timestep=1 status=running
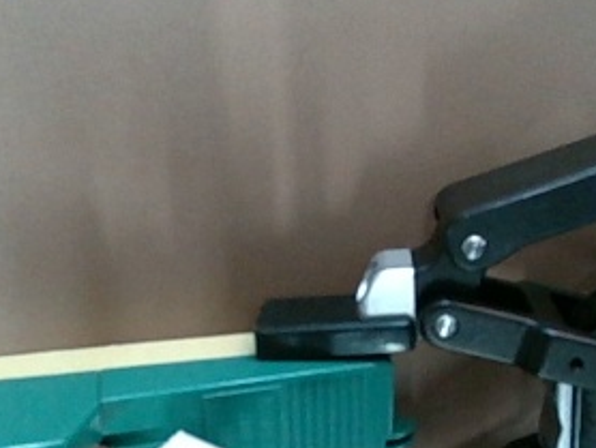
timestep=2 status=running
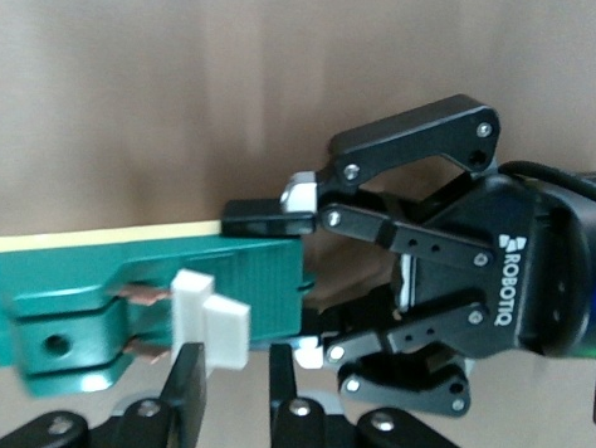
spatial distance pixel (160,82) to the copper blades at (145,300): 3.2 inches
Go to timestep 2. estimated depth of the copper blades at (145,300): 6.6 inches
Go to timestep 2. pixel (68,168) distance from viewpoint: 7.1 inches
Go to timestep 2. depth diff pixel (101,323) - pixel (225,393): -3.2 inches
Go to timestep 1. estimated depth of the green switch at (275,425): 7.3 inches
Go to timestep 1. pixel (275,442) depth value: 7.3 inches
